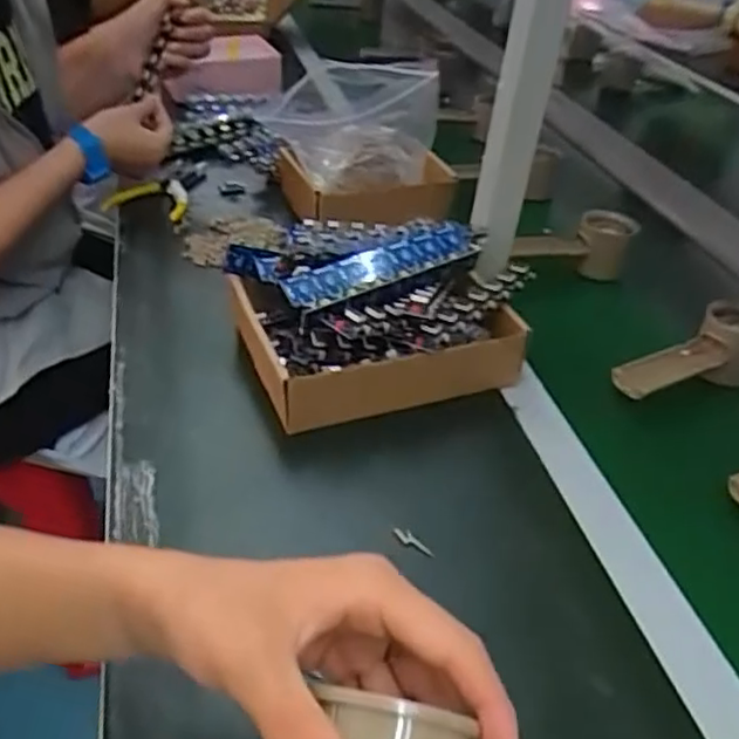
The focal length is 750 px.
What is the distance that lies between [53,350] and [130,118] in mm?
266

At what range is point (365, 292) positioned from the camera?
1.798 feet

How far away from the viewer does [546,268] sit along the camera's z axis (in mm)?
786

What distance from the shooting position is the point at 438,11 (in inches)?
74.64

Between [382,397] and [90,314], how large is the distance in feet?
1.501

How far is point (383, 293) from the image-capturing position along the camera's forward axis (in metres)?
0.552

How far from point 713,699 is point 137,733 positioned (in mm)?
307

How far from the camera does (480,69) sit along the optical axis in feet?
4.967

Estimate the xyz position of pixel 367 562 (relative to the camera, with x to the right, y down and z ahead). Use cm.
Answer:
(-0.1, 6.7, 26.1)

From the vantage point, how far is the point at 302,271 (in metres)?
0.546

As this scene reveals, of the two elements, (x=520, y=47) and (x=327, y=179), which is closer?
(x=520, y=47)

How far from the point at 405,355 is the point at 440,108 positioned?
62.7cm

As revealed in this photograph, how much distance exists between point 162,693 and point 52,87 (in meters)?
0.787

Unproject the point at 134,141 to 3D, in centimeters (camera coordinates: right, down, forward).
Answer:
(-25.3, -24.6, 80.2)

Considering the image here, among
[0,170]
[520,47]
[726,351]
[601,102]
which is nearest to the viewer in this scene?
[520,47]

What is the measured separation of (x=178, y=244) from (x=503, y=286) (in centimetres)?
34.6

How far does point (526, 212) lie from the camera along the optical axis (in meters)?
0.960

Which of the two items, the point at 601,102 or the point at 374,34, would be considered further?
the point at 374,34

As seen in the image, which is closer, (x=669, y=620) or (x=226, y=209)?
(x=669, y=620)

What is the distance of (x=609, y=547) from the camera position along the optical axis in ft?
1.610

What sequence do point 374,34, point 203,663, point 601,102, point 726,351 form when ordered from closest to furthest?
point 203,663 < point 726,351 < point 601,102 < point 374,34

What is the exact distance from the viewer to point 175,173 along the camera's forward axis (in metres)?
0.919

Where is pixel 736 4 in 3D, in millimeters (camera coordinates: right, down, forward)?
(758, -757, 1590)
